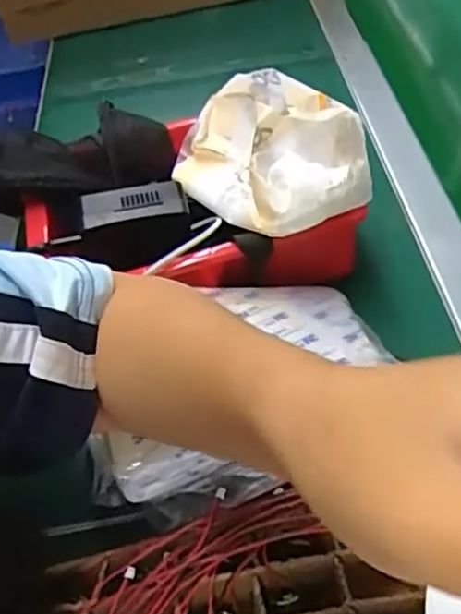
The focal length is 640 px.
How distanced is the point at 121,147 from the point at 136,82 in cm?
25.4

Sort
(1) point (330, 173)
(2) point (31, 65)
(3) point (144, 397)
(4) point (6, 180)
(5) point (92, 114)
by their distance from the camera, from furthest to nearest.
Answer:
(2) point (31, 65) > (5) point (92, 114) > (4) point (6, 180) > (1) point (330, 173) > (3) point (144, 397)

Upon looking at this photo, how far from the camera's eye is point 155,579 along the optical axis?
1.117ft

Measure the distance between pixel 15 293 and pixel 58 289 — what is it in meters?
0.020

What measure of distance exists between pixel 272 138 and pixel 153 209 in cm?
9.7

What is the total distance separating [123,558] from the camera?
0.356 metres

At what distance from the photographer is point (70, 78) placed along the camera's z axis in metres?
0.760

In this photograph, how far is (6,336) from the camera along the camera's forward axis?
0.940ft

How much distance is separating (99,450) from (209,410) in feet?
0.624

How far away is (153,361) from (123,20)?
0.684 meters

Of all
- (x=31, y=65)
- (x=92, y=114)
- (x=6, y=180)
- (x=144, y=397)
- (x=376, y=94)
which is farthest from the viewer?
(x=31, y=65)

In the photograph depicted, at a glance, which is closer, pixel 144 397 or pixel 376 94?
pixel 144 397

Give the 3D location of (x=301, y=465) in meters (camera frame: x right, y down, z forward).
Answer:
(0.018, 0.040, 0.166)

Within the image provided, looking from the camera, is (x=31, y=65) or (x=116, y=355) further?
(x=31, y=65)

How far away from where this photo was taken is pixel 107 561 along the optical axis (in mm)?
359

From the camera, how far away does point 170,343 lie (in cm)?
27.0

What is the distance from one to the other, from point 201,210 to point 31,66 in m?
1.172

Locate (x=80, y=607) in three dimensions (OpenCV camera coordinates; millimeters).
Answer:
(-74, 150, 345)

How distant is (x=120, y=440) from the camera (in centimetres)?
37.7

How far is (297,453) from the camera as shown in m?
0.169

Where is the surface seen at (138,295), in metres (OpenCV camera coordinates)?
(-0.045, -0.006, 0.321)

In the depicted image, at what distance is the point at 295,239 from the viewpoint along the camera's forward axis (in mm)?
460

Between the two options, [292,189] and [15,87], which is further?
[15,87]
